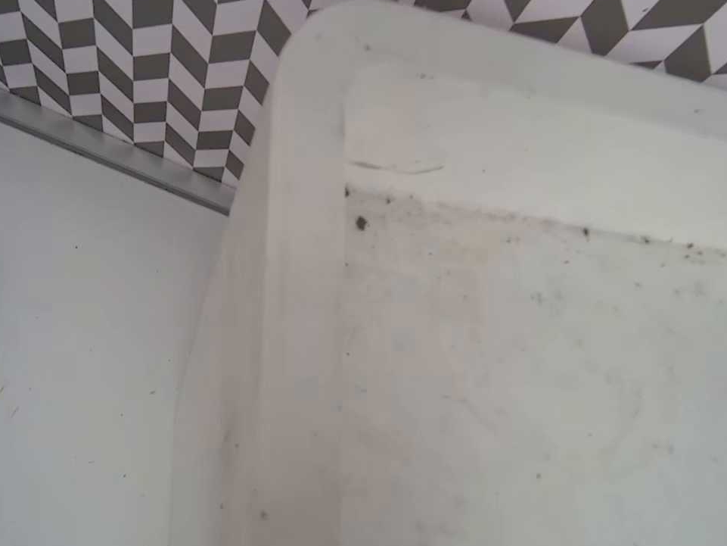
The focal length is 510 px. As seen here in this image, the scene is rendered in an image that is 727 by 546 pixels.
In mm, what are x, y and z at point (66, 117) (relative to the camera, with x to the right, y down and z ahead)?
(-237, -116, 382)

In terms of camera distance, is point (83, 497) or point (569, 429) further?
point (83, 497)

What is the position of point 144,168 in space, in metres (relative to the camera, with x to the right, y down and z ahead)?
(-0.177, -0.078, 0.394)

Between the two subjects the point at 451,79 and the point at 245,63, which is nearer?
the point at 451,79

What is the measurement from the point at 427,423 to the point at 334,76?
0.266ft

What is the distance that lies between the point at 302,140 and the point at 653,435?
12.4cm

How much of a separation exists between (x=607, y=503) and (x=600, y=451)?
0.041ft

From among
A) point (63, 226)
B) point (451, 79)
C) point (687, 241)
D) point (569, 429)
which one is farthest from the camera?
point (63, 226)

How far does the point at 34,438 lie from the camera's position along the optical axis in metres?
0.276

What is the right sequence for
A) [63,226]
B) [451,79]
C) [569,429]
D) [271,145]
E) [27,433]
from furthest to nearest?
[63,226] → [27,433] → [569,429] → [451,79] → [271,145]

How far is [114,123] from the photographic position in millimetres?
381

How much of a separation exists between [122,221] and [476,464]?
0.318 m

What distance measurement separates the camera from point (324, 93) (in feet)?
0.357

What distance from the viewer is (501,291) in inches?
6.15

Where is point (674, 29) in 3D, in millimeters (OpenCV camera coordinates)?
(142, -107, 290)

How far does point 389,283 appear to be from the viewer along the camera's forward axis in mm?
144

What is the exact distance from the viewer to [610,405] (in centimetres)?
15.5

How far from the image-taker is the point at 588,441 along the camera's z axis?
5.81 inches

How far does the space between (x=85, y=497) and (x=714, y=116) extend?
330mm

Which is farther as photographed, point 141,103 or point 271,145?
point 141,103

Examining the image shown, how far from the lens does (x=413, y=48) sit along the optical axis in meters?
0.121

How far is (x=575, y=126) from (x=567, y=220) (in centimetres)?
4.1

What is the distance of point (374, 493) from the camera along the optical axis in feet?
0.405
